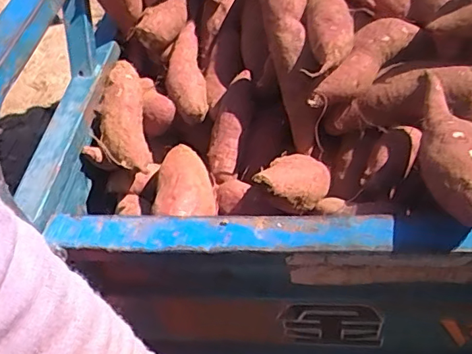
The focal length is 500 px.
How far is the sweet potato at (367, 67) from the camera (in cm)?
56.3
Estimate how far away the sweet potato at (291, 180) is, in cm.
52.8
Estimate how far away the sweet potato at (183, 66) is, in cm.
66.6
